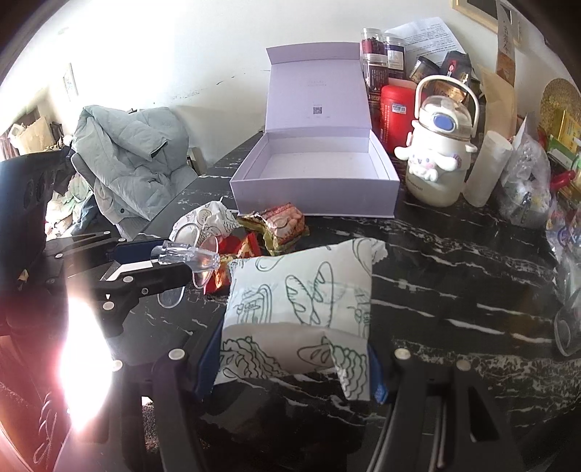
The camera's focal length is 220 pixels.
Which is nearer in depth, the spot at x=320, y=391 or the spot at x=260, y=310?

spot at x=260, y=310

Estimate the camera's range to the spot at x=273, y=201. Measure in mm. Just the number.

296

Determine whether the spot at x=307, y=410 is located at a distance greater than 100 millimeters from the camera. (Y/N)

Y

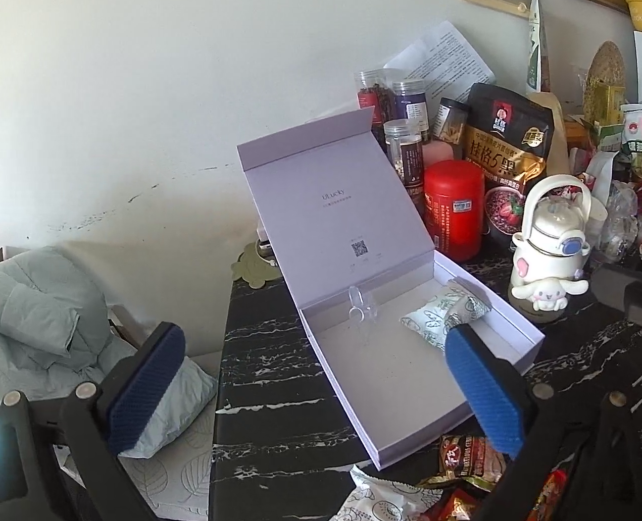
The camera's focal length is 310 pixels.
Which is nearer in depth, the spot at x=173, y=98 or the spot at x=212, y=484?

spot at x=212, y=484

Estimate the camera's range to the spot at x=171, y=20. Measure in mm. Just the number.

407

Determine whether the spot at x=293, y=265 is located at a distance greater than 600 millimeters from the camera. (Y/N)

N

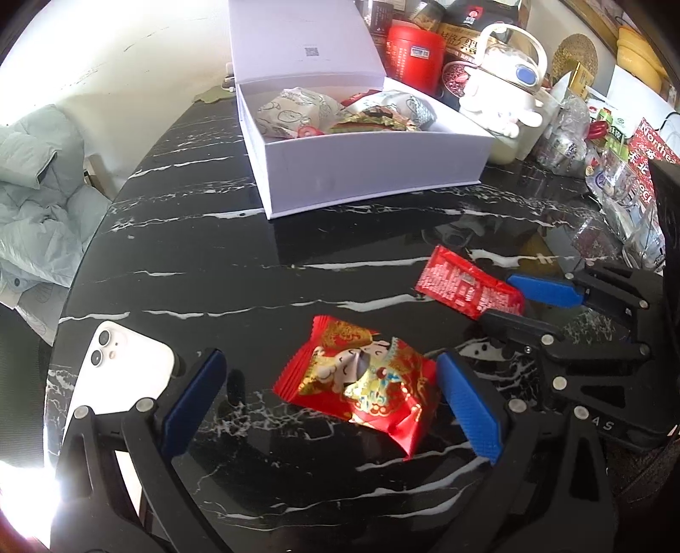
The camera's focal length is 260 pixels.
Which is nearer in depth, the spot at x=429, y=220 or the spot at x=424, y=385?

spot at x=424, y=385

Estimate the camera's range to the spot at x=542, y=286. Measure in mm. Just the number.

130

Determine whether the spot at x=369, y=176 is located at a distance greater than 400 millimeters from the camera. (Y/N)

N

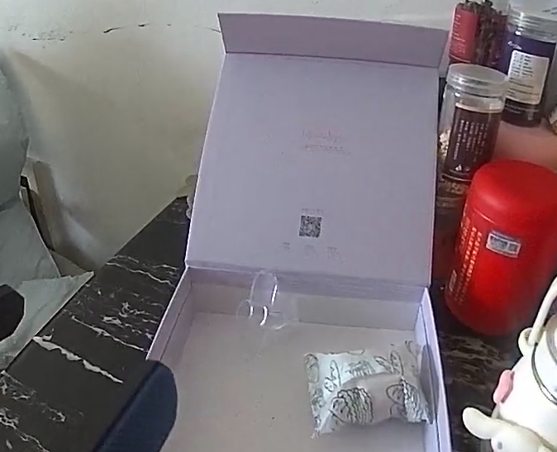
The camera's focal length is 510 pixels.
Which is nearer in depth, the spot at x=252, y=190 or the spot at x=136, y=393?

spot at x=136, y=393

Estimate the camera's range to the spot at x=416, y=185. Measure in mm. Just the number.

459

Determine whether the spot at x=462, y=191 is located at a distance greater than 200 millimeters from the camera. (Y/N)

Y

